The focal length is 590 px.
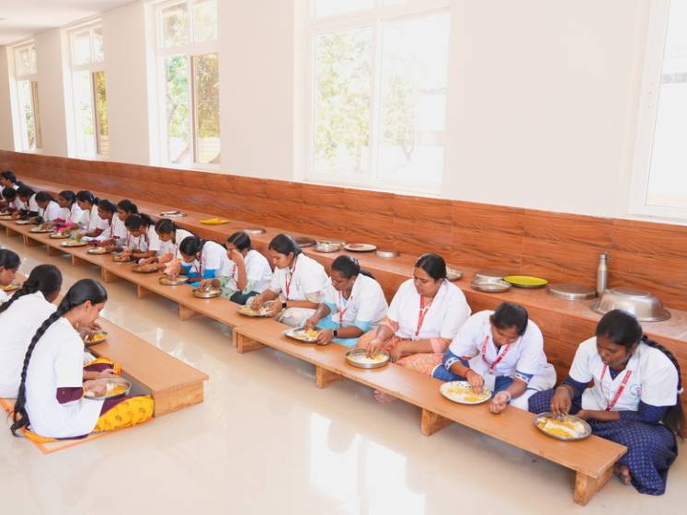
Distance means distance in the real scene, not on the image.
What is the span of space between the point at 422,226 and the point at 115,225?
4305mm

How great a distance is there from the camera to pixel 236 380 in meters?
4.27

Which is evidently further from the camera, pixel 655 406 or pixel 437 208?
pixel 437 208

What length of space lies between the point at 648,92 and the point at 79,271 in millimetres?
6546

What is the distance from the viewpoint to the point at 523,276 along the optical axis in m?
4.82

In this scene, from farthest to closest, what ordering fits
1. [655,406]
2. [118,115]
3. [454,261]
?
[118,115] > [454,261] > [655,406]

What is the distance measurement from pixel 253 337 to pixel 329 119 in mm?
3250

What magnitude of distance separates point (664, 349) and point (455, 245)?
2381 millimetres

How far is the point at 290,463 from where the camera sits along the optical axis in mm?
3189

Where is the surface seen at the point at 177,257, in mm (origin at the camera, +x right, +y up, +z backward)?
(-1814, -5, -6408)

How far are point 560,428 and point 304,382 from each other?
1844mm

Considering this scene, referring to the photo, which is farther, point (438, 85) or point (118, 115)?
point (118, 115)

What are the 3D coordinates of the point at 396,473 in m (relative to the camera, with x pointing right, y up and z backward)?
(0.28, -1.14, -3.12)

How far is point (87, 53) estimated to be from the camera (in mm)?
11529

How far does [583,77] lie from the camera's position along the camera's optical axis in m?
4.35

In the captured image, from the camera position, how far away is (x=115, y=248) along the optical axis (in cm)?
721

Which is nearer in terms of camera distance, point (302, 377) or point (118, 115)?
point (302, 377)

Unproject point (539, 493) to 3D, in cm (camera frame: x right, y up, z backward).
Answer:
(98, -118, -297)

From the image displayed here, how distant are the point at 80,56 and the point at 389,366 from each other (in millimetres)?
10781

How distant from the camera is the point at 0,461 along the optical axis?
3.13 meters

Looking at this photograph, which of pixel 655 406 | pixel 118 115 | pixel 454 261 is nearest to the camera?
pixel 655 406

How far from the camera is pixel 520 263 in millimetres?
4887

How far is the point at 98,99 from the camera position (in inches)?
449
